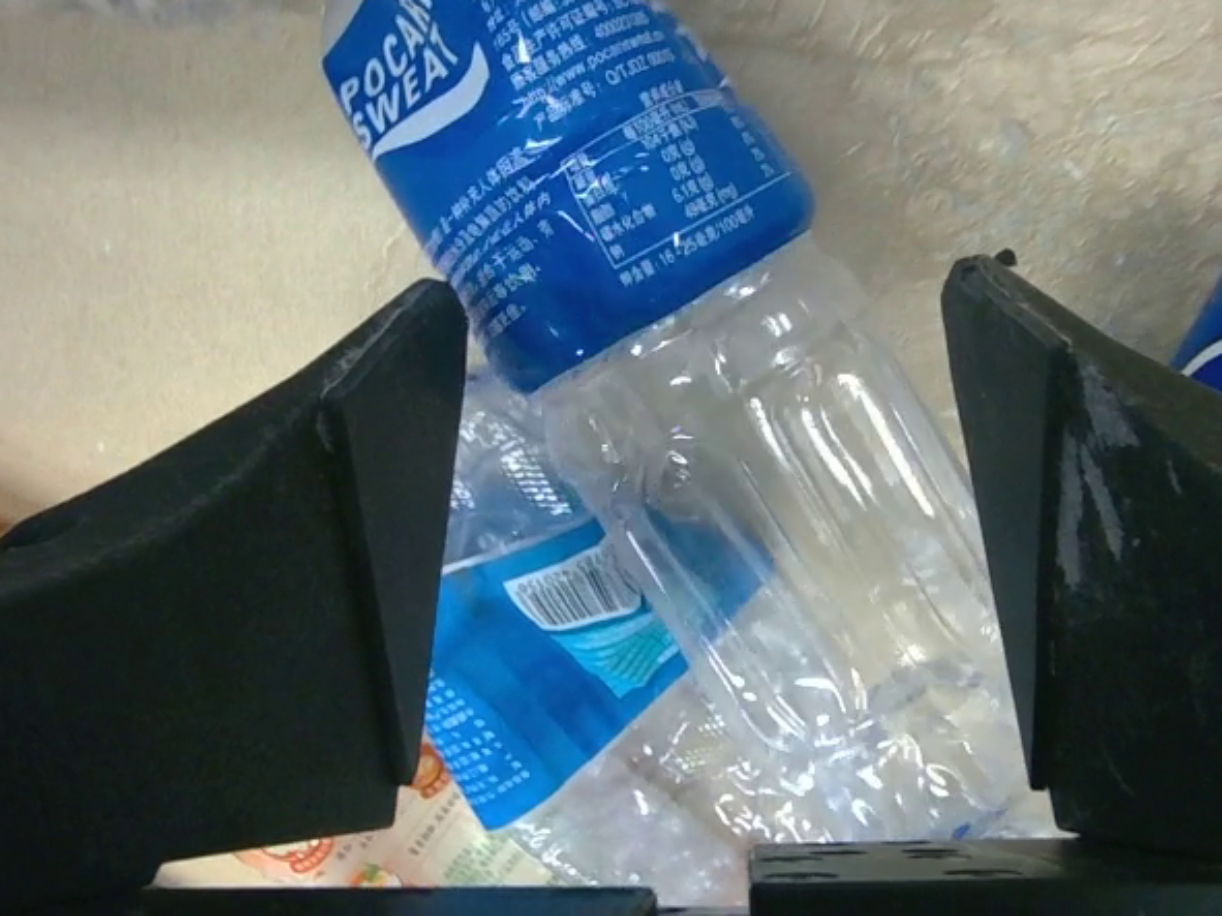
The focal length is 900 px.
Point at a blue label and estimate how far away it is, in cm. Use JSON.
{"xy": [592, 180], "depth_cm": 13.0}
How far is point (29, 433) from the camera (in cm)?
24.4
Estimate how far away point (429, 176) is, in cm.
13.8
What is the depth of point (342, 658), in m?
0.097
